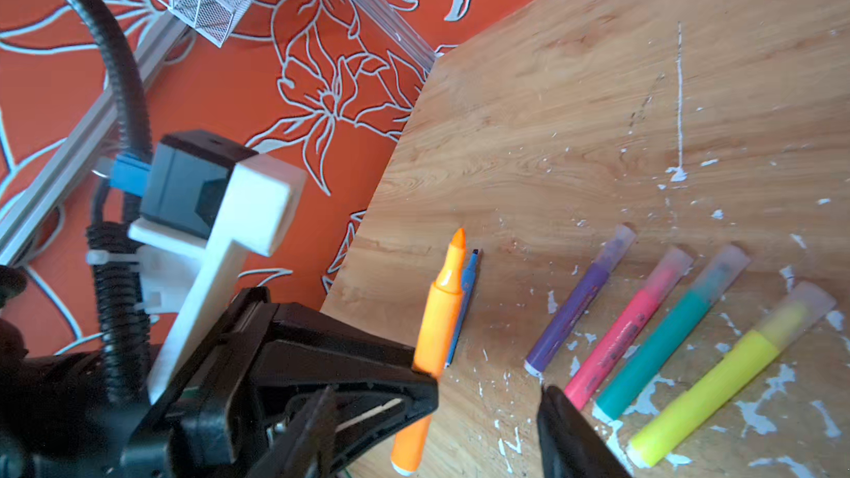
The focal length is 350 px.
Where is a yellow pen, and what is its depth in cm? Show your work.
Pixel: (806, 303)
Opposite edges: (631, 459), (822, 290)
Size in pixels = √((822 − 631)² + (459 − 290)²) = 255 px
Physical size ≈ 13.4 cm
Depth = focal length × physical size ÷ size in pixels = 350 × 13.4 ÷ 255 = 18.4 cm
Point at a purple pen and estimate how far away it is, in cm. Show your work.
Pixel: (596, 275)
Opposite edges: (530, 373), (628, 227)
Size in pixels = √((628 − 530)² + (373 − 227)²) = 176 px
Physical size ≈ 13.4 cm
Depth = focal length × physical size ÷ size in pixels = 350 × 13.4 ÷ 176 = 26.6 cm
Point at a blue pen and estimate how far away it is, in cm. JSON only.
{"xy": [471, 277], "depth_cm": 38.6}
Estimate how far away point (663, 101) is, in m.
0.318
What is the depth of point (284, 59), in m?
0.684
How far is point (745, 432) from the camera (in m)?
0.185
